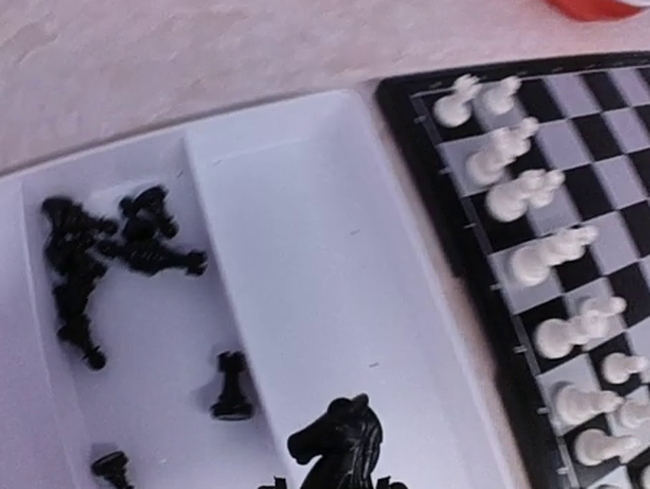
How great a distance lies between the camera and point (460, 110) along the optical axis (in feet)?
0.839

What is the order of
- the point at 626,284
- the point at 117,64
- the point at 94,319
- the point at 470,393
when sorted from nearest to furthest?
the point at 470,393
the point at 94,319
the point at 626,284
the point at 117,64

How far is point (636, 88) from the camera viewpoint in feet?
0.999

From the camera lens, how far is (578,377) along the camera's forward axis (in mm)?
223

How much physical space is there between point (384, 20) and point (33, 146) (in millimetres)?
224

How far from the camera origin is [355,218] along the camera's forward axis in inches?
9.81

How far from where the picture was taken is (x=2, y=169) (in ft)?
0.765

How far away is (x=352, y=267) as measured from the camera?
0.789 ft

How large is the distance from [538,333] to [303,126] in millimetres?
152

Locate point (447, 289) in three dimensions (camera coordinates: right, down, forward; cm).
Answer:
(6.0, 2.2, 24.5)

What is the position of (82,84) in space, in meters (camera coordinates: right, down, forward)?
(-0.137, -0.091, 0.258)

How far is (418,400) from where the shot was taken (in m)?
0.223

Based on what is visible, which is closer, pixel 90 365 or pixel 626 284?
pixel 90 365

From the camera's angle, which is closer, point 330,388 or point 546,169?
point 330,388

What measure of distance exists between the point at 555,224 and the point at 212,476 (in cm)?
20.9

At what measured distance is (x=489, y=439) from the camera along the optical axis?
18.5 cm

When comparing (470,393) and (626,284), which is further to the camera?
(626,284)

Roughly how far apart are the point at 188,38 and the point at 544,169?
0.218 m

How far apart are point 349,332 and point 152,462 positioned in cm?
10.6

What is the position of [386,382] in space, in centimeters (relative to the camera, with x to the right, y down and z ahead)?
(2.8, 6.2, 22.4)

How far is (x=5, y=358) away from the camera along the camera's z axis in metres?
0.200

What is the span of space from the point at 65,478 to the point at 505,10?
393 millimetres

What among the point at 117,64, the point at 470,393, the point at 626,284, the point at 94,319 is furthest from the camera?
the point at 117,64
